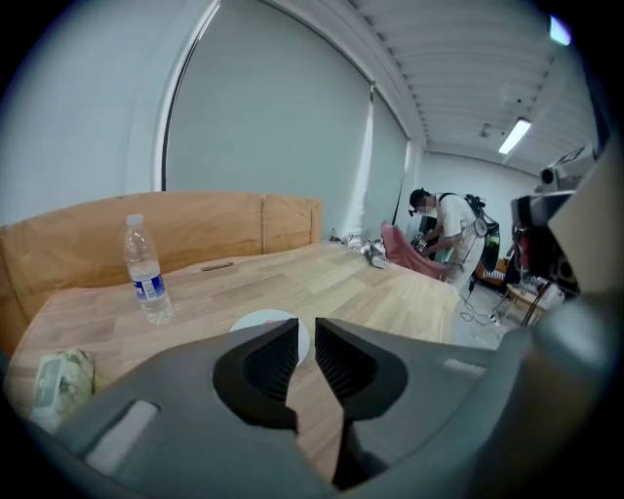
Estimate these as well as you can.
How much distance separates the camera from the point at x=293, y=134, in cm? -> 90.2 centimeters
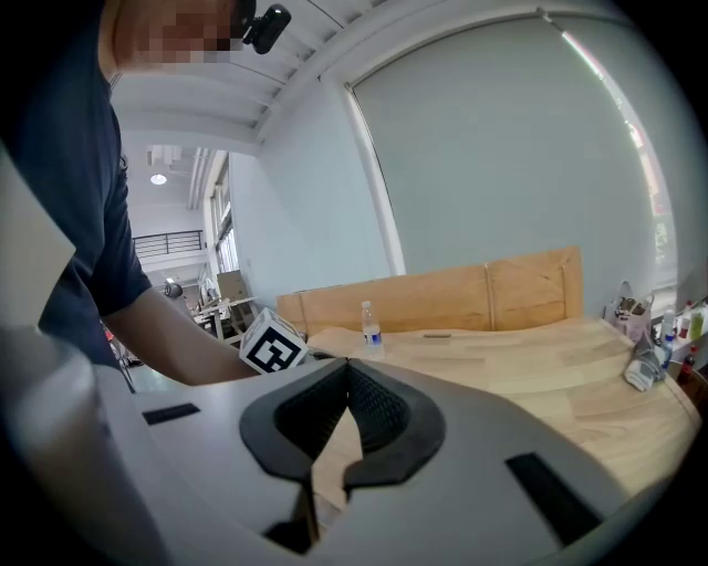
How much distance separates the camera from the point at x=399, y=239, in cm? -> 104.0 centimeters
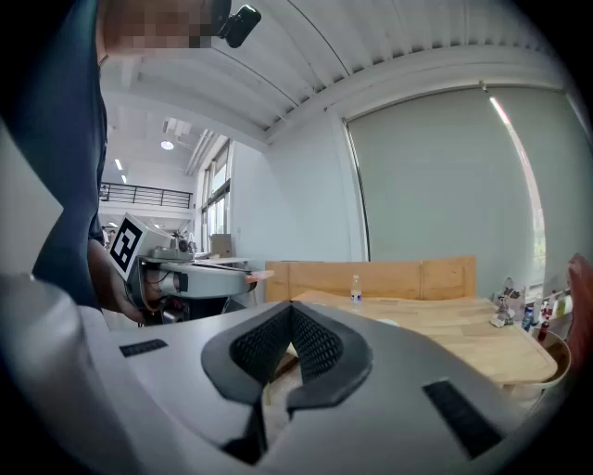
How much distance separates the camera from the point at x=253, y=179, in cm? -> 229.0 centimeters
